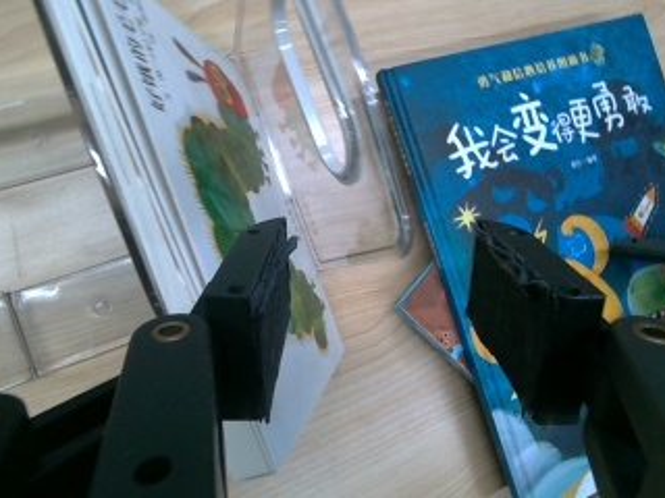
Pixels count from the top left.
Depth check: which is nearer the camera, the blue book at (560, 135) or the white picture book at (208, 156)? The white picture book
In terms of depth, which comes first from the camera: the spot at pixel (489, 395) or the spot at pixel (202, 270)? The spot at pixel (202, 270)
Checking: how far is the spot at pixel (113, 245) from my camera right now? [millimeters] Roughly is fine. 251 mm
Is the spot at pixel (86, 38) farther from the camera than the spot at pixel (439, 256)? No
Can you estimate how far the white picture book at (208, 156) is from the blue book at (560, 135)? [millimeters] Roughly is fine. 235 mm
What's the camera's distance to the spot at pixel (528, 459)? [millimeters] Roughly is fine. 271 mm
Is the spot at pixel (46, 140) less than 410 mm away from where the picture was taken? Yes
